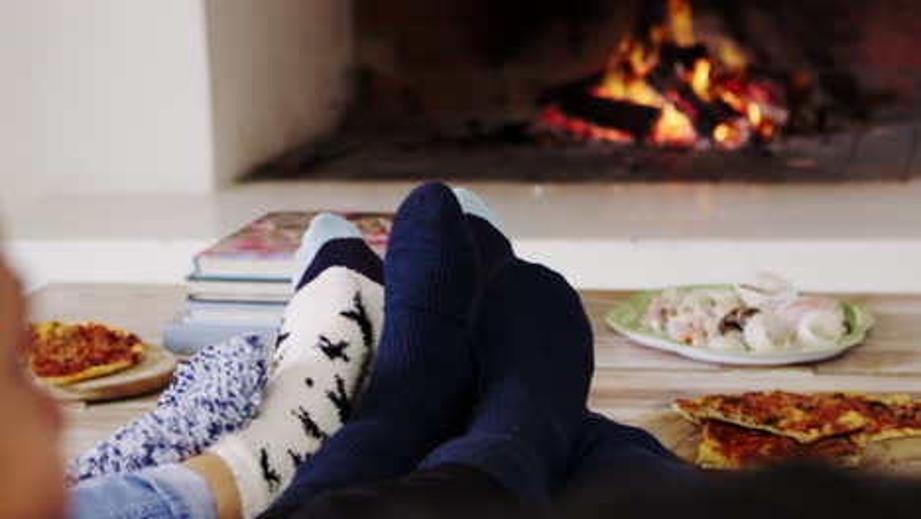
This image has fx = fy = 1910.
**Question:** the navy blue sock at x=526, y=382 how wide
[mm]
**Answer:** about 93 mm

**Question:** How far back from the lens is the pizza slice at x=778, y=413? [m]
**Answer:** about 1.689 m

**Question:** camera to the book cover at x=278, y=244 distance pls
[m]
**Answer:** about 1.992 m

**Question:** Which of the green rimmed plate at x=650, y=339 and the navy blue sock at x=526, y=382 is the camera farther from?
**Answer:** the green rimmed plate

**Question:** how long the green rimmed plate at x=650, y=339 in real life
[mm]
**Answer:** about 266 mm

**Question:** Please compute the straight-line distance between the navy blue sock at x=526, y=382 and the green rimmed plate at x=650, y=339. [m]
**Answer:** about 0.338 m

